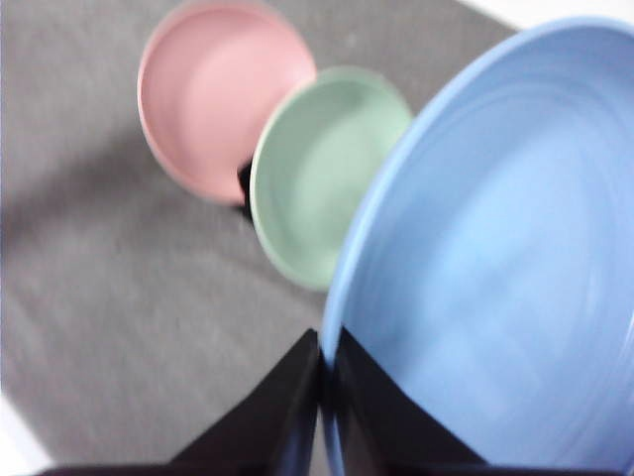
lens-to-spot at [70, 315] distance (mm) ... 427
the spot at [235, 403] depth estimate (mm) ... 395
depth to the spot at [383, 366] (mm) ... 151
